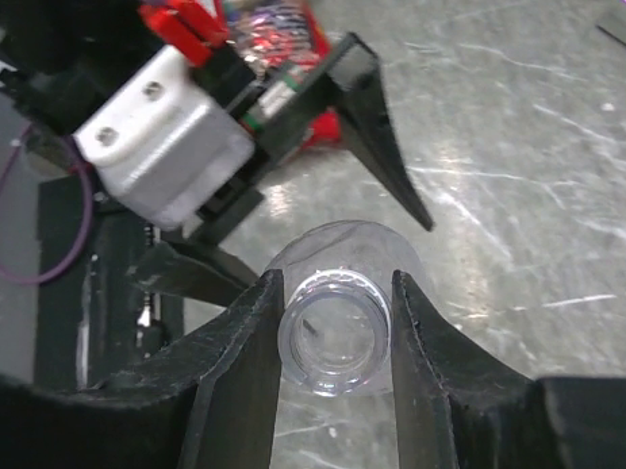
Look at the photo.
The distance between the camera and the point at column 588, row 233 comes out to 18.1 inches.
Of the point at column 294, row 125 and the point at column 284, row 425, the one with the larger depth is the point at column 294, row 125.
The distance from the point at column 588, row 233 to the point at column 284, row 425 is 18.5 inches.
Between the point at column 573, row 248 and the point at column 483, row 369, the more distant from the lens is the point at column 573, row 248.
